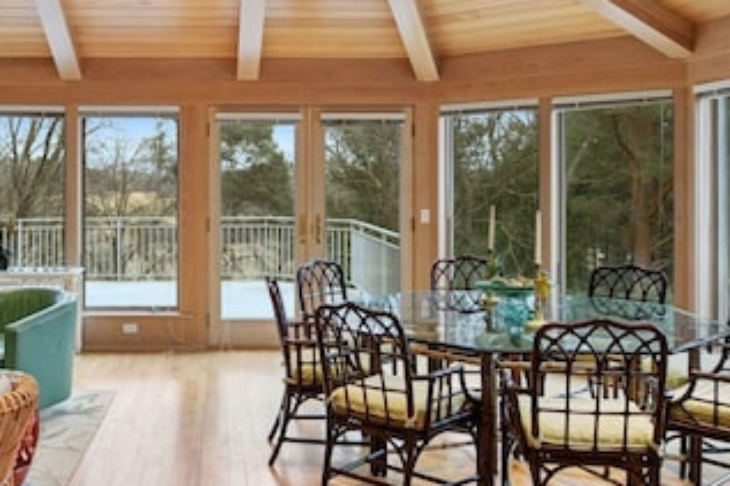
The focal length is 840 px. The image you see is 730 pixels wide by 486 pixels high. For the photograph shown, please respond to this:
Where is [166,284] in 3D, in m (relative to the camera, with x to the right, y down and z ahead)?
(-1.80, 0.38, 7.48)

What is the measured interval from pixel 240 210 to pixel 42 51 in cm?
224

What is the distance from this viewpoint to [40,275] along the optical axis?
6.71 meters

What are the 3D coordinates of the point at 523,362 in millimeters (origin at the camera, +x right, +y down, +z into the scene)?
(689, 529, 3983)

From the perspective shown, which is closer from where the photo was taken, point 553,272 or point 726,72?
point 726,72

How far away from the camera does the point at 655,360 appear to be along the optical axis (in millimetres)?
3877

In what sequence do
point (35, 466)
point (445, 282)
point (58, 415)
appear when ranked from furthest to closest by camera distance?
1. point (445, 282)
2. point (58, 415)
3. point (35, 466)

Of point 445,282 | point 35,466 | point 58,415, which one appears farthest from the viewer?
point 445,282

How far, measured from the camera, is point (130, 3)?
20.5 feet

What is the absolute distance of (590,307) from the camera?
4.90m

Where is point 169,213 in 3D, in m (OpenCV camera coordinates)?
(-1.77, -0.27, 7.41)

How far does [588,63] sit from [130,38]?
3.65 metres

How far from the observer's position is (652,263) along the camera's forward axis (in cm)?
656

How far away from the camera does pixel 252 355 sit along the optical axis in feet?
23.8

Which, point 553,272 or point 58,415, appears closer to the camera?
point 58,415

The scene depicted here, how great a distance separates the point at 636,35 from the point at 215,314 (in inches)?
160

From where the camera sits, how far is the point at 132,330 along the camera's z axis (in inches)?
289

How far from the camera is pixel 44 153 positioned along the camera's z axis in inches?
283

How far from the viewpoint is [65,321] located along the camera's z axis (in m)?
5.20

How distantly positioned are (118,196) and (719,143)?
4.76 m

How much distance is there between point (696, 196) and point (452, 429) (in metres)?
3.17

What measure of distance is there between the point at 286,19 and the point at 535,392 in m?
4.13

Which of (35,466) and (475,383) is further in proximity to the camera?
(475,383)
